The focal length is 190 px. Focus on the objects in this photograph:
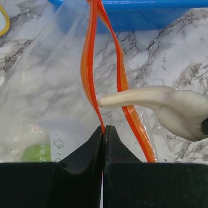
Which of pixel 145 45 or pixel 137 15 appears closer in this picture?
pixel 137 15

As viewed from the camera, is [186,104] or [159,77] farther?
[159,77]

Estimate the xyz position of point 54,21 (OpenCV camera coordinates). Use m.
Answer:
(-0.093, -0.156, 0.361)

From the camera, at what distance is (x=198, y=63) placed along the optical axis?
0.435 metres

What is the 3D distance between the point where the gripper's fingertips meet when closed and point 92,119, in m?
0.195

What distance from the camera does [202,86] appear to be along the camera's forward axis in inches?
16.73

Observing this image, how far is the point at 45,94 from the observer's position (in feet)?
1.084

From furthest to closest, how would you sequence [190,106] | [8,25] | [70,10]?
1. [70,10]
2. [8,25]
3. [190,106]

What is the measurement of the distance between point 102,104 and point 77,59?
217mm

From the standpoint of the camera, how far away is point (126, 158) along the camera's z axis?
0.267 feet

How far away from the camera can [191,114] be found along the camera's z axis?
146 mm

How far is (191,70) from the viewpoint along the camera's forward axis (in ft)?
1.395

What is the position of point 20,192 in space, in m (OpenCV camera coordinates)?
(-0.014, 0.015, 0.031)

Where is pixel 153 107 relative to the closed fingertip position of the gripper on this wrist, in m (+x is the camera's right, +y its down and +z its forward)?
(0.045, -0.017, 0.022)

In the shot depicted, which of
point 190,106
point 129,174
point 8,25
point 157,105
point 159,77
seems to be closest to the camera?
point 129,174

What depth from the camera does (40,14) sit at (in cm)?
35.7

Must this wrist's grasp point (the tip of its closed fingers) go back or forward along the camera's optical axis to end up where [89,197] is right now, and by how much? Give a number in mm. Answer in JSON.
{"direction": "back", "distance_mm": 91}

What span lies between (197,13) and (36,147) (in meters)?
0.491

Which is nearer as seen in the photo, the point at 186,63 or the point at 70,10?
the point at 70,10

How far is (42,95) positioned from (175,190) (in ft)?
1.056

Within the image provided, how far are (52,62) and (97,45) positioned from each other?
0.096 m

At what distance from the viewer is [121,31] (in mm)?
389

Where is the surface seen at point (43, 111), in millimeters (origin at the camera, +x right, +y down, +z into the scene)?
(-102, 12, 324)

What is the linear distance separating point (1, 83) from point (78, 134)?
152mm

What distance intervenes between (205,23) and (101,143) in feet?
1.649

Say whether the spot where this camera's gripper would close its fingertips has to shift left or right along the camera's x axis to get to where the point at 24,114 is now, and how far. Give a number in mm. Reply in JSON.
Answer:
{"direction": "left", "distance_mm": 131}

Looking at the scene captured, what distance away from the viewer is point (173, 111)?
0.159 m
